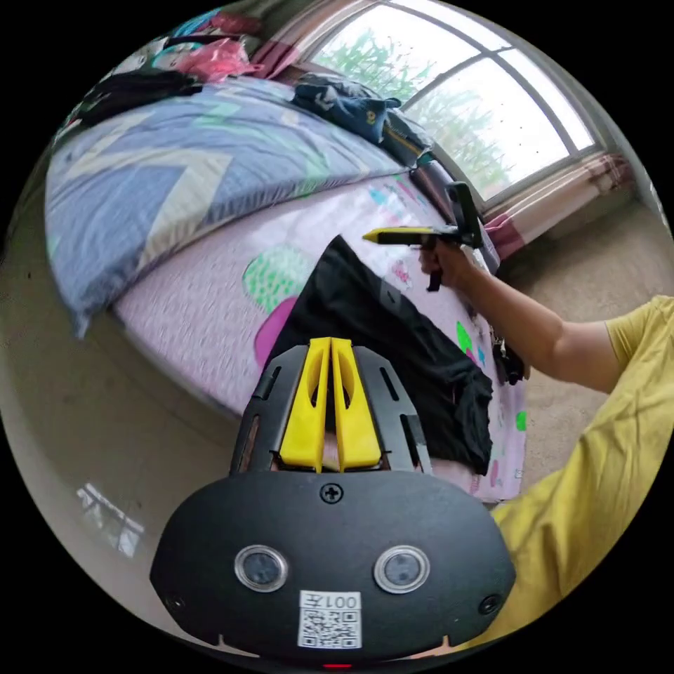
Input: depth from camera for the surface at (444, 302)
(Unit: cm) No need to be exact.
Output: I'd say 58 centimeters.
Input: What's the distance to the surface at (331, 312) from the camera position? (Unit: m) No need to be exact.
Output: Somewhere near 0.26 meters.
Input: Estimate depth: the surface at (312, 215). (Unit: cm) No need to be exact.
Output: The depth is 33 centimeters.
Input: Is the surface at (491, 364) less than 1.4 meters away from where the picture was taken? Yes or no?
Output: Yes
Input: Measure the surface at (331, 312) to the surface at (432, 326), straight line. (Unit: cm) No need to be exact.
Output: Best guess: 30 centimeters.
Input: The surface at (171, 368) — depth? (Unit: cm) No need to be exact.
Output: Its depth is about 15 centimeters.
